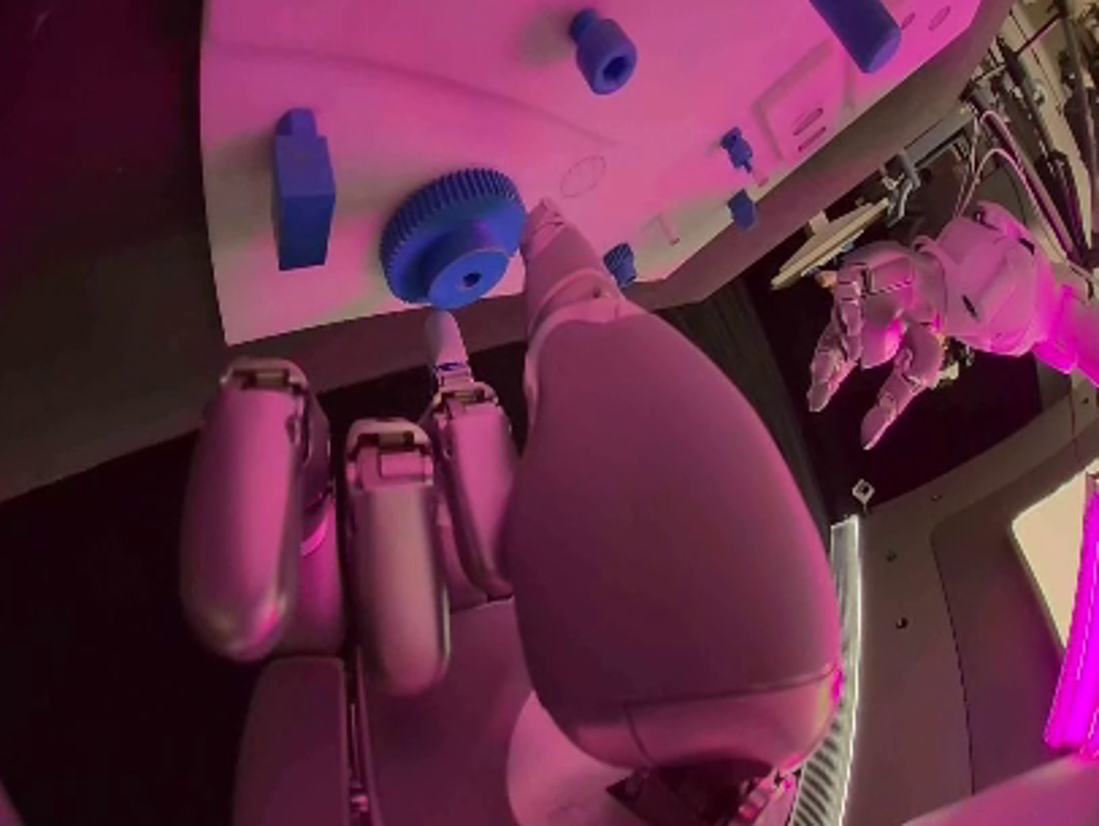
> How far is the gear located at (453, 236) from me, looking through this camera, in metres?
About 0.119 m from the camera.
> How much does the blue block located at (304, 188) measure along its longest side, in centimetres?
It's 3.0 cm long.
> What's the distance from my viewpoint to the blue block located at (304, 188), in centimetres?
The camera is 6.0 cm from the blue block located at (304, 188).
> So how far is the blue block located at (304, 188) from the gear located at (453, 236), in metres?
Estimated: 0.063 m.
